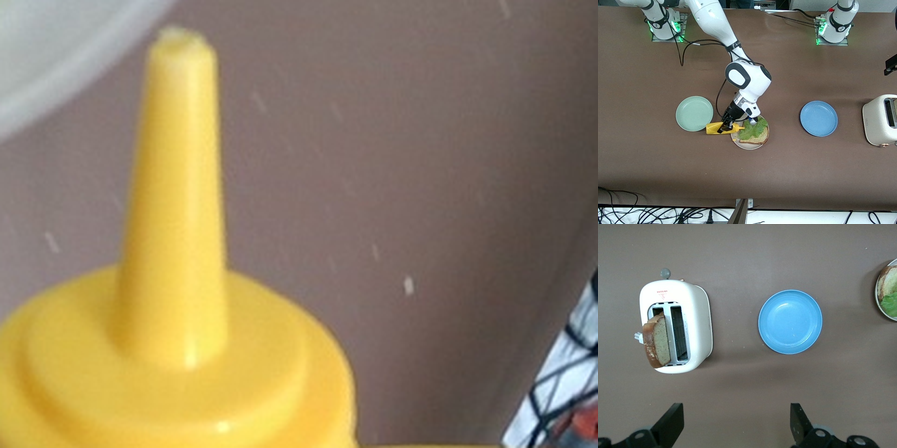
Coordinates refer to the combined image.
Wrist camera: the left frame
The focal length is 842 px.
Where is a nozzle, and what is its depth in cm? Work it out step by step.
Position in the image: (176, 189)
Edges: (171, 368), (181, 28)
Span in pixels = sqrt((181 - 171)^2 + (368 - 28)^2) = 340 px
Actual span ≈ 3.4 cm
Depth = focal length * actual span / span in pixels = 842 * 3.4 / 340 = 8.4 cm
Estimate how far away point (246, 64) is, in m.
0.24
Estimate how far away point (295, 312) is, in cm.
10.1
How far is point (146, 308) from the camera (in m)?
0.09
